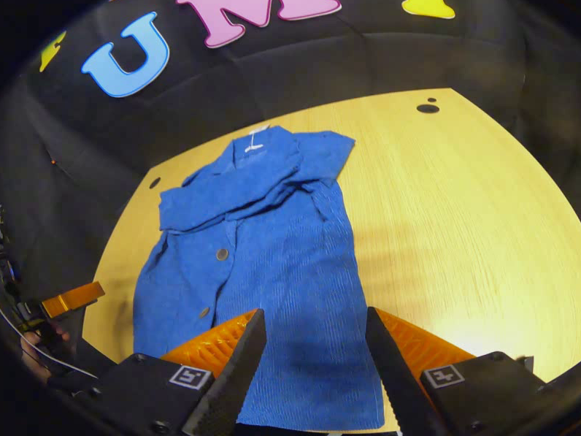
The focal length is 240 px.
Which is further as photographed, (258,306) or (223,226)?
(223,226)

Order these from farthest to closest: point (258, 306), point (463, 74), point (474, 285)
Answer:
point (463, 74) → point (258, 306) → point (474, 285)

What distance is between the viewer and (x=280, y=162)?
0.457 meters

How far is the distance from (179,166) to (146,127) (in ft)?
0.725

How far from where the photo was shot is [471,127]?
1.143 ft

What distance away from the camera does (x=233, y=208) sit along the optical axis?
1.281ft

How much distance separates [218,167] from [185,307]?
1.325 feet

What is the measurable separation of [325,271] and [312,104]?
22.98 inches

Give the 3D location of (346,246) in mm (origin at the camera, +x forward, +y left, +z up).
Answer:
(279, -68, -40)

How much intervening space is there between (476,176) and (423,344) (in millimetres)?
325

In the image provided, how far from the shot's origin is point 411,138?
391mm

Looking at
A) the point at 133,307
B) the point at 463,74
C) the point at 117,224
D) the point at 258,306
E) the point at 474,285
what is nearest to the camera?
the point at 474,285

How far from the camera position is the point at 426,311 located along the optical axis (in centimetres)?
19.5

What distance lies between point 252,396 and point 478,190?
0.422 metres

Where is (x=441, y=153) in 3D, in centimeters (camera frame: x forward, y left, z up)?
(33.2, -26.1, 13.1)

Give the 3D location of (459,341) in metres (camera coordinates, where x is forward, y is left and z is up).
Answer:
(0.155, -0.166, -0.140)

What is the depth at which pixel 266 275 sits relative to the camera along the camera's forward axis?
0.288 metres

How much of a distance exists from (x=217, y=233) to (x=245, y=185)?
0.387ft

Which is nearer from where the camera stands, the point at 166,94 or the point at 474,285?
the point at 474,285

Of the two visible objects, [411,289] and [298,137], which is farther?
[298,137]

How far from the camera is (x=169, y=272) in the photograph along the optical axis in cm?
36.0

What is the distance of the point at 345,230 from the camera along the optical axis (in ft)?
0.966

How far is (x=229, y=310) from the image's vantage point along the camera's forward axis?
0.266m
